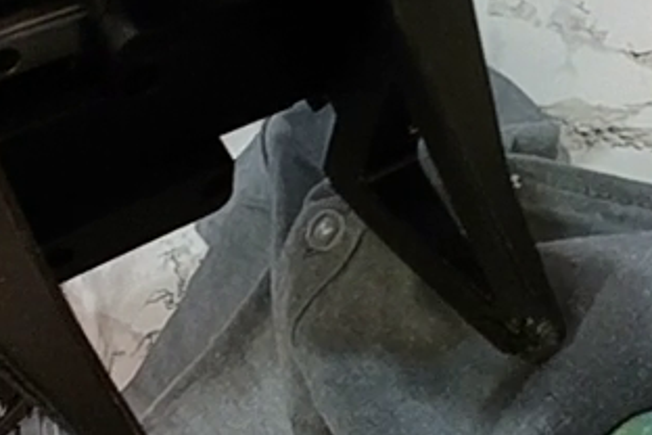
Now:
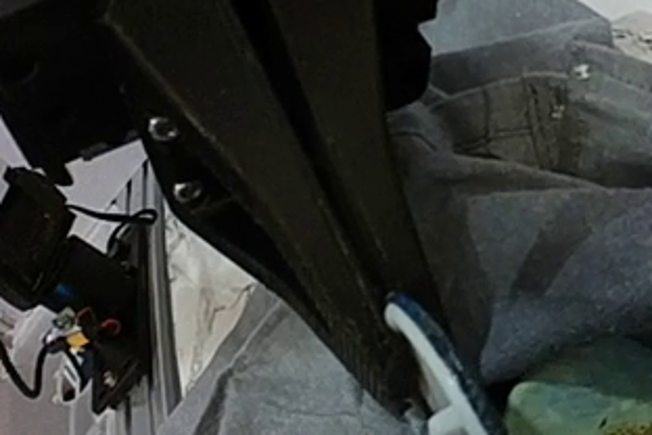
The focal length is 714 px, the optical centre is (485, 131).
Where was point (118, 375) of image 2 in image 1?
[7, 405]
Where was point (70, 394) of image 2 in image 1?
out of view
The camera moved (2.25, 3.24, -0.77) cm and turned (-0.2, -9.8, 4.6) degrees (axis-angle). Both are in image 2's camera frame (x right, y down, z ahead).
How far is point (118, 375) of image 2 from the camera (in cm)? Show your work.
Match in image 1: (7, 405)
Lens distortion: too large to triangulate
Estimated depth ~ 42.9 cm
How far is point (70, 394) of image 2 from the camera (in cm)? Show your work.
Match in image 1: out of view, so can't triangulate
Estimated depth ~ 48.4 cm
